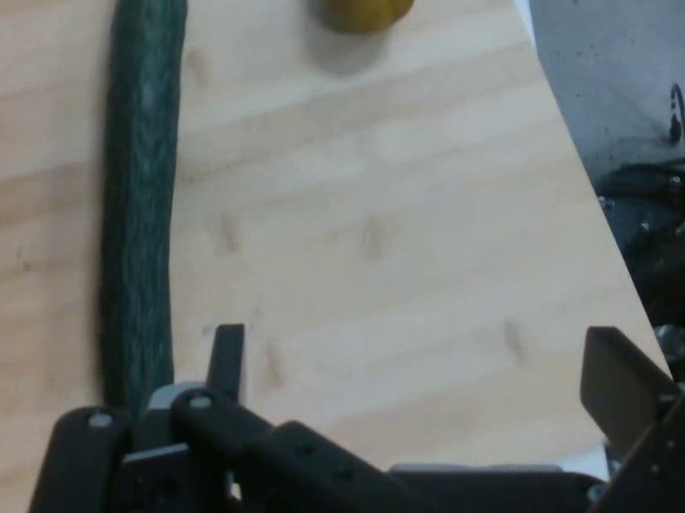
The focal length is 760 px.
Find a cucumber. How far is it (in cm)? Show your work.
Location: (148, 29)
Edges: (104, 164), (175, 167)
Span in the image = √((175 − 104)² + (167 − 164)²) = 71 px
Physical span ≈ 3.5 cm
Depth = focal length × physical span / span in the image = 760 × 3.5 / 71 = 37.5 cm
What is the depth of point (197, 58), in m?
0.430
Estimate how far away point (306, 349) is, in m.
0.390
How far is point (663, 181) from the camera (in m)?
1.004
